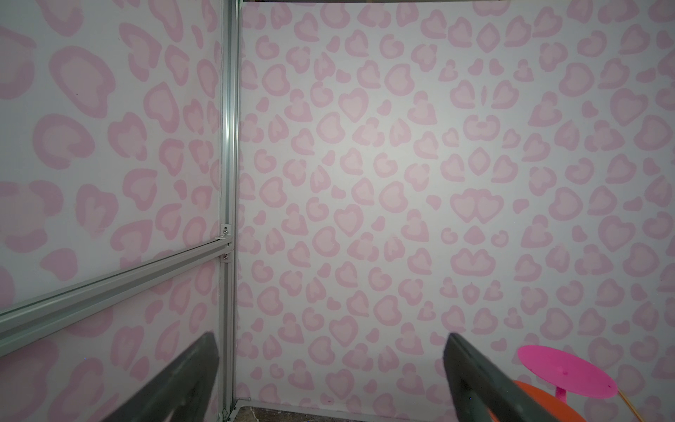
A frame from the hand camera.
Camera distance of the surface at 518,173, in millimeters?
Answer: Estimated at 554 mm.
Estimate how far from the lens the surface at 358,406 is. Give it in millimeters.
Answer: Roughly 606 mm.
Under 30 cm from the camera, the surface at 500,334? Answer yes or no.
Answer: no
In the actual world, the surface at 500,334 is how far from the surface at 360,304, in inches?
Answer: About 13.4 in.
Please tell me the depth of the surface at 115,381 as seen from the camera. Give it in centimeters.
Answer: About 34.0 cm.
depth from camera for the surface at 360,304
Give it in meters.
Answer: Somewhere near 0.596 m.
